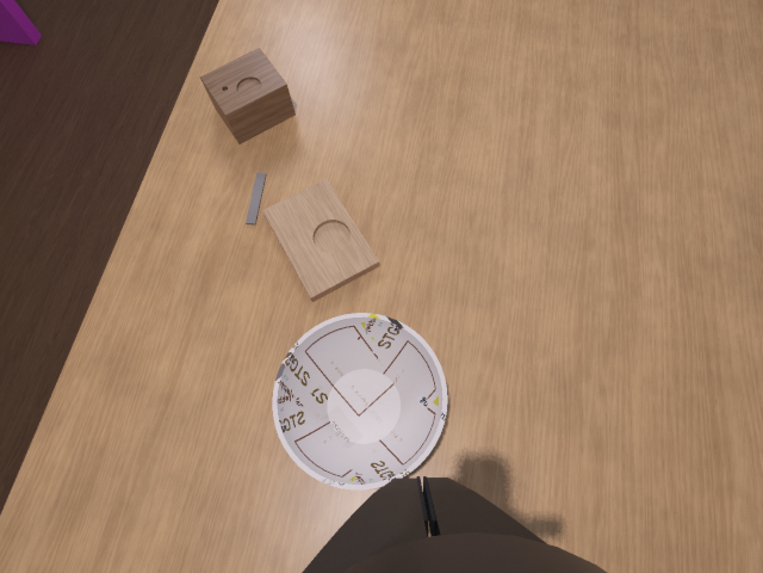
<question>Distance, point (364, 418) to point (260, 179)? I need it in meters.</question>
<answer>0.318</answer>
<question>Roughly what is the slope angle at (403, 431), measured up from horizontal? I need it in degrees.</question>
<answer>49</answer>
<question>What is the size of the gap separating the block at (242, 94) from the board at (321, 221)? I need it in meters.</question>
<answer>0.113</answer>
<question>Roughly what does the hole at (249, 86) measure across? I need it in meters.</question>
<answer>0.031</answer>
